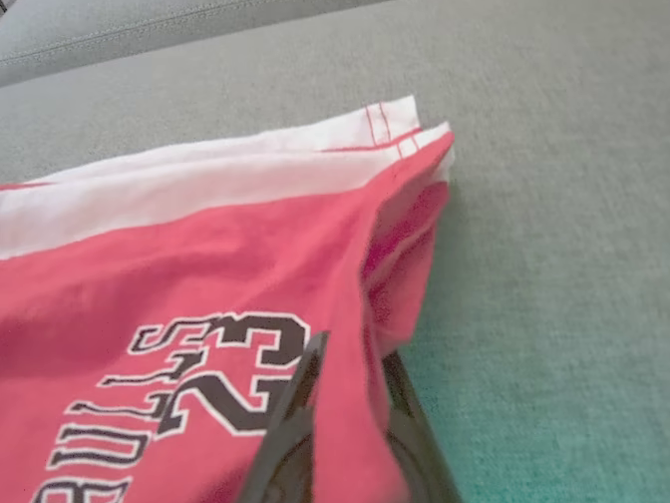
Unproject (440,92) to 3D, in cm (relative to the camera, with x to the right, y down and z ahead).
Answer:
(4.3, -6.4, 20.8)

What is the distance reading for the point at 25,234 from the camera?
0.172 metres

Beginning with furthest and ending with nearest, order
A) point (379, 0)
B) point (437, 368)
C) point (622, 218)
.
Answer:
1. point (379, 0)
2. point (622, 218)
3. point (437, 368)

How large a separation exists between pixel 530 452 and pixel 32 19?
0.646 meters

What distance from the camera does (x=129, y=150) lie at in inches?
8.79

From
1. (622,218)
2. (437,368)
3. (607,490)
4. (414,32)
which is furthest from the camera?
(414,32)

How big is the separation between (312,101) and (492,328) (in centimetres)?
13.7

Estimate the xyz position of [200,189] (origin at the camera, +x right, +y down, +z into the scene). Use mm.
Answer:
(-44, -20, 167)

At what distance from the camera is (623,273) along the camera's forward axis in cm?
13.0

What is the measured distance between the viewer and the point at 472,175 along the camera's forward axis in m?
0.167

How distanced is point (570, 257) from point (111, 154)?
7.55 inches

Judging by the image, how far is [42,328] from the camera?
0.133m

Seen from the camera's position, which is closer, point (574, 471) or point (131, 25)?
point (574, 471)

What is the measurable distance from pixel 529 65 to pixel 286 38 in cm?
14.1

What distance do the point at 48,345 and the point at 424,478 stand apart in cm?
11.3

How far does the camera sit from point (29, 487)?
0.337ft

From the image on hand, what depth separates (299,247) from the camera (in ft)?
0.460

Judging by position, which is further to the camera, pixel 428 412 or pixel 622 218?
pixel 622 218

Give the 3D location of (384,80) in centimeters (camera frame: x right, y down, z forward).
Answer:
(2.2, -7.4, 22.4)

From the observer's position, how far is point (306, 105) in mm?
220

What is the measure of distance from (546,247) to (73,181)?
0.527 feet

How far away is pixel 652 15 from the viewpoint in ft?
0.757

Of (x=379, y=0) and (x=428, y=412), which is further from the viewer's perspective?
(x=379, y=0)
